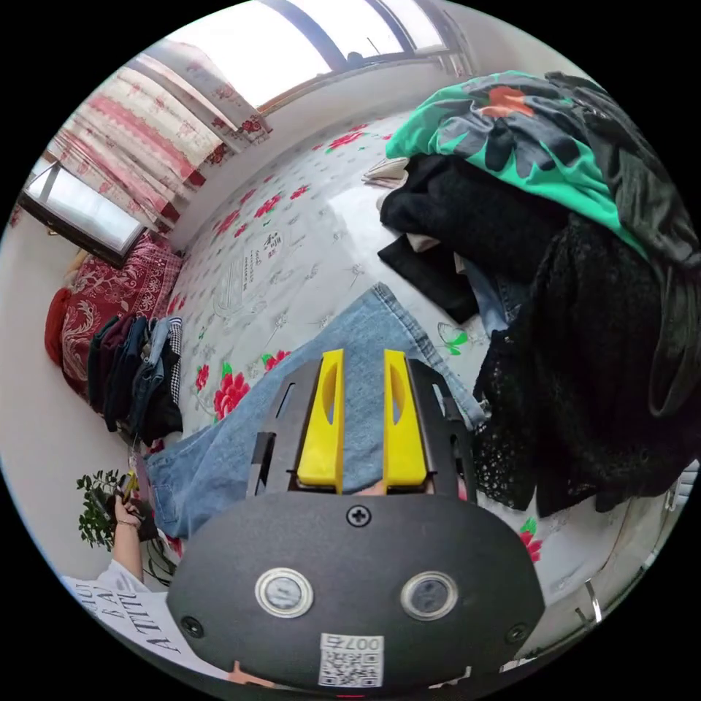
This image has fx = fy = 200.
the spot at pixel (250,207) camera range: 77.5 cm.
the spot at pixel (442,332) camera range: 26.1 cm.
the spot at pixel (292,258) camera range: 45.8 cm.
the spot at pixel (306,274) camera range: 41.4 cm.
